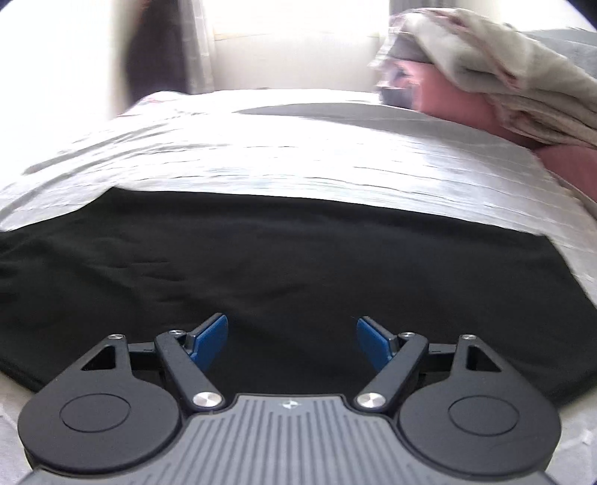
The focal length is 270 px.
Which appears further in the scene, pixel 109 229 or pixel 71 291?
pixel 109 229

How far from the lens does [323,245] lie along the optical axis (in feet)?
0.875

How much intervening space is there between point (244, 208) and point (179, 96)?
4.414 ft

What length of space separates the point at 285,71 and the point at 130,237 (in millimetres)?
2236

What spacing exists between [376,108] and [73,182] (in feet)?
2.501

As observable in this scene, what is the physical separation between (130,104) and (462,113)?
229.6cm

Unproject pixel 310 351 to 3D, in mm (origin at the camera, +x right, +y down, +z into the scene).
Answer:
(16, 68, 184)

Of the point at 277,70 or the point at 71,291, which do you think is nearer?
the point at 71,291

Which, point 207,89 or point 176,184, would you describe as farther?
point 207,89

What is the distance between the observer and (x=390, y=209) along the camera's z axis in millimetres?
311

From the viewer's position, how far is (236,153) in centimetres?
48.2

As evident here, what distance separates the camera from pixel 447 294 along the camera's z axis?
21.2 centimetres

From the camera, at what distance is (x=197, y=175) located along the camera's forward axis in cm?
41.6

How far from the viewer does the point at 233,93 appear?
3.657 ft

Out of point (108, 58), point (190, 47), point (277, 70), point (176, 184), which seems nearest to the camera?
point (176, 184)

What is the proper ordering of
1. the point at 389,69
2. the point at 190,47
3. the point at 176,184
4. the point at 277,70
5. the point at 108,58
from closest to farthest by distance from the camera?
the point at 176,184, the point at 389,69, the point at 108,58, the point at 190,47, the point at 277,70

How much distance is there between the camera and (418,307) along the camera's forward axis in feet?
0.674

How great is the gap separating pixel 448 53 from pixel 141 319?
0.743m

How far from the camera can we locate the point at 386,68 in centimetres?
81.3

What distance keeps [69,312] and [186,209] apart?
18.5 centimetres

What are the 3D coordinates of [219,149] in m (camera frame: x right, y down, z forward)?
(-0.133, -0.206, 0.508)

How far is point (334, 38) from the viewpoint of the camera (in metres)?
1.723

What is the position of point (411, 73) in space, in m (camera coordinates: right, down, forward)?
(0.350, -0.512, 0.608)
